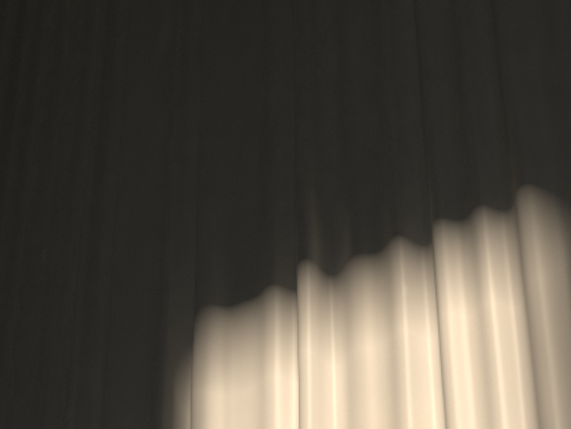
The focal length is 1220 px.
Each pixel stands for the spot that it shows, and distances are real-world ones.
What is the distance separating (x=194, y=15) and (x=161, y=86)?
448 millimetres

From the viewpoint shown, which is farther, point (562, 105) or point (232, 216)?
point (232, 216)

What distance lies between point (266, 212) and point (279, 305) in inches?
20.7

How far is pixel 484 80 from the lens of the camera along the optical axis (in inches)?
217

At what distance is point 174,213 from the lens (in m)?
6.18

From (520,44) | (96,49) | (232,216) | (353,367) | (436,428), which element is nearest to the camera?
(436,428)

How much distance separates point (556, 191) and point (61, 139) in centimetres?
318

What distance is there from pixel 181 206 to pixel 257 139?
1.65ft

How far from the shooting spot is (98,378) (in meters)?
5.99

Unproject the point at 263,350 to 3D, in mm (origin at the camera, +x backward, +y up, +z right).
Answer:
(-5369, -588, -99)

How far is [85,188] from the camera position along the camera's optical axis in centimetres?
668

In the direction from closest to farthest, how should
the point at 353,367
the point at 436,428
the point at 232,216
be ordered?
the point at 436,428 → the point at 353,367 → the point at 232,216

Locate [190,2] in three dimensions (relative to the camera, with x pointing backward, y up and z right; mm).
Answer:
(-7082, 1118, -517)

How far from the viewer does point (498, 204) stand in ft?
16.8

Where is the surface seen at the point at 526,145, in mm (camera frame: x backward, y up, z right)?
(-5130, 269, 979)

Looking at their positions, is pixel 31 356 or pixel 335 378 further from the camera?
pixel 31 356

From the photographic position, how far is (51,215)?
683 cm

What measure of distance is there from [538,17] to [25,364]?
9.83 feet

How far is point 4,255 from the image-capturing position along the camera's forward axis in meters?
6.82

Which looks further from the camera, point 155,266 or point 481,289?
point 155,266

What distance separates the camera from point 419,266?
5.19 m

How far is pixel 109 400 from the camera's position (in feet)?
18.8

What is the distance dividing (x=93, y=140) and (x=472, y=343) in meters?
2.86
